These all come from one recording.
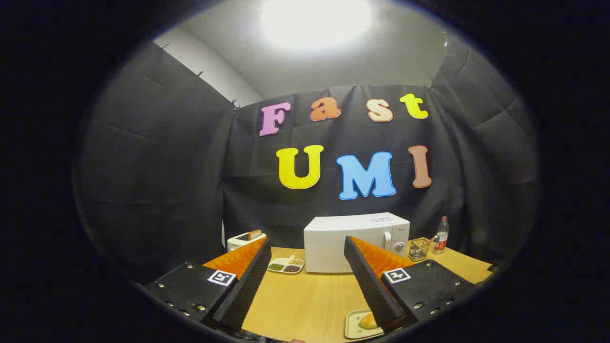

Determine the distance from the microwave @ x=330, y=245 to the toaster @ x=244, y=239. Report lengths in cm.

36.1

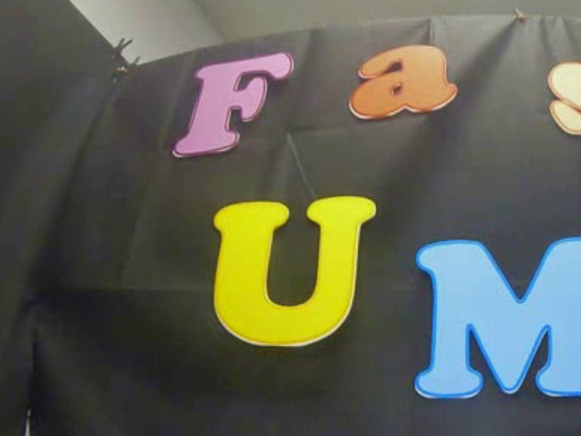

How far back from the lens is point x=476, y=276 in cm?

75.2

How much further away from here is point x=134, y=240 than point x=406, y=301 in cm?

23.1

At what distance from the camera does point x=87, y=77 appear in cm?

120.1

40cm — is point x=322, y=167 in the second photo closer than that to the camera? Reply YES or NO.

NO

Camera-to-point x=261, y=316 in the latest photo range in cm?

84.0

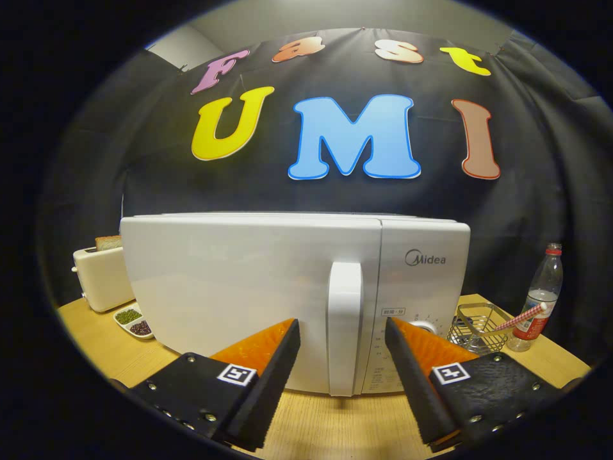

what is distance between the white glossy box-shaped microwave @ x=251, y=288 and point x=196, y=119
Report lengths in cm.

79.0

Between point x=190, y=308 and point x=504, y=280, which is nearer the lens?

point x=190, y=308

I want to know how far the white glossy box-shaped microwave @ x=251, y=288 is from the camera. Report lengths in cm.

14.6

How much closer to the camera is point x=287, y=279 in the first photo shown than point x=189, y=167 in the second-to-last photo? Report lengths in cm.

59.6

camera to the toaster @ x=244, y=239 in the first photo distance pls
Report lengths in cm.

57.3

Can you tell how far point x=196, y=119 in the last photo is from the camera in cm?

59.6

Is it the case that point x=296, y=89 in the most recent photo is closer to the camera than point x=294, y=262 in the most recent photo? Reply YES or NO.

NO

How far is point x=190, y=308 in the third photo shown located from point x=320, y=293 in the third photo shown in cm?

13.0

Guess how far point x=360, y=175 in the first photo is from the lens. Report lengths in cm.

87.2

